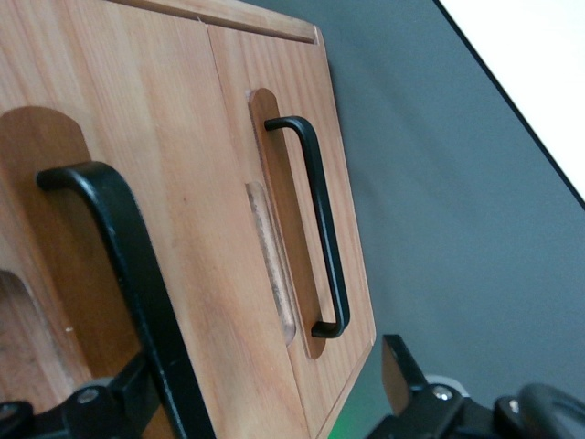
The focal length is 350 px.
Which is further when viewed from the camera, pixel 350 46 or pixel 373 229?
pixel 373 229

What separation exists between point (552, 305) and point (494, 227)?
85 mm

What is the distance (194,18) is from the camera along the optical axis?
0.645ft

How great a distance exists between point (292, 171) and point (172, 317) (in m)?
0.16

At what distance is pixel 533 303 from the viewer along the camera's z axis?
316 mm

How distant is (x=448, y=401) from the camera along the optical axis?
0.297ft

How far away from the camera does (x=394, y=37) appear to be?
30.2cm

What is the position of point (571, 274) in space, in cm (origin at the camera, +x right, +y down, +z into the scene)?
(23.1, 4.6, 29.3)

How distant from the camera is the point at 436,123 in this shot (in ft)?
1.01

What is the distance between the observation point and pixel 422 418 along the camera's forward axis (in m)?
0.08

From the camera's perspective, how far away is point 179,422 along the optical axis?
0.414 feet

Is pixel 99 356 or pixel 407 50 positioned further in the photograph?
pixel 407 50

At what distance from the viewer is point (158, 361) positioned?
0.12 meters

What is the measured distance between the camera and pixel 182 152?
0.18 metres

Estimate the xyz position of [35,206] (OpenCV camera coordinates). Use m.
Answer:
(-0.089, -0.005, 0.119)

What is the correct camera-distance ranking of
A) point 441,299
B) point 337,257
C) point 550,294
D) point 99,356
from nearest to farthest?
1. point 99,356
2. point 337,257
3. point 550,294
4. point 441,299

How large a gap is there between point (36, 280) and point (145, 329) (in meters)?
0.04

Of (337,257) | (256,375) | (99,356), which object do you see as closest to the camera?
(99,356)

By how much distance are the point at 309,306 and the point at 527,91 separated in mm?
237

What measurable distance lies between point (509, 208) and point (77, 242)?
31.5cm

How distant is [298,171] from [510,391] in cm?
31.3

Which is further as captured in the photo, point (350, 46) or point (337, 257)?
point (350, 46)

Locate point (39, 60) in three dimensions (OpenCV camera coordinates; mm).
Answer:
(-92, -57, 125)
